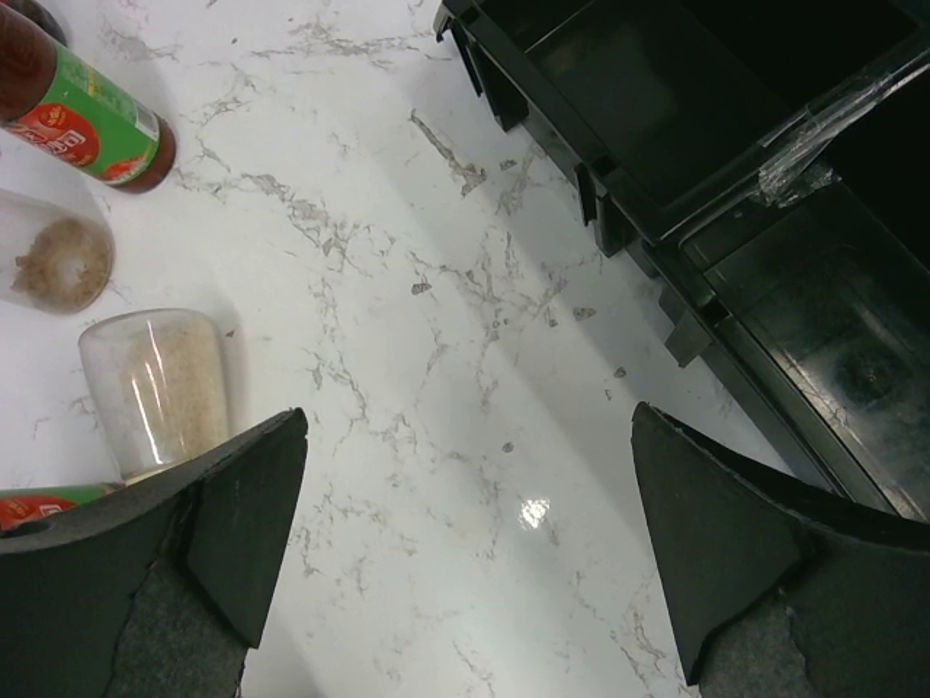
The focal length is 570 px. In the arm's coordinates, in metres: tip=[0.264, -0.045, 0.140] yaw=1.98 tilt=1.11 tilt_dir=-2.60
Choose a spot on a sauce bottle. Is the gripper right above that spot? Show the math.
Sauce bottle: at (60, 105)
Going straight down, the gripper lands at: (541, 445)
Gap right in the picture: about -0.221 m
Gap up in the picture: about 0.167 m
Picture right, in the arm's axes = (cos(yaw), sin(yaw)) = (cos(1.98), sin(1.98)) = (-0.398, 0.917)
Picture up, in the arm's axes = (-sin(yaw), cos(yaw)) = (-0.917, -0.398)
Move = gap right * picture right + gap up * picture up = -0.221 * (-0.398, 0.917) + 0.167 * (-0.917, -0.398) = (-0.065, -0.269) m
New position = tip + move = (0.264, -0.045) + (-0.065, -0.269) = (0.199, -0.314) m
Length of the move = sqrt((-0.065)^2 + (-0.269)^2) = 0.277 m
Lined up (within 0.02 m)? 0.277 >= 0.02, so no
